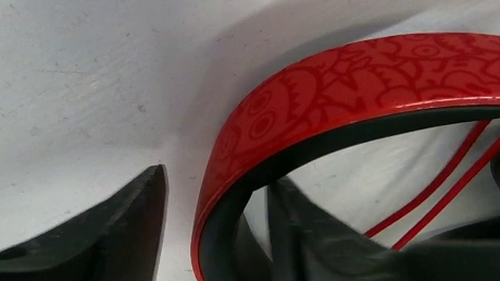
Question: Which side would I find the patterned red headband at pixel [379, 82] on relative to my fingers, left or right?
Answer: Right.

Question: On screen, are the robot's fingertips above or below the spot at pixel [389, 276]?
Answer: Above.

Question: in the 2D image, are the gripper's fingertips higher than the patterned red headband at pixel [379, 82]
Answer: No.

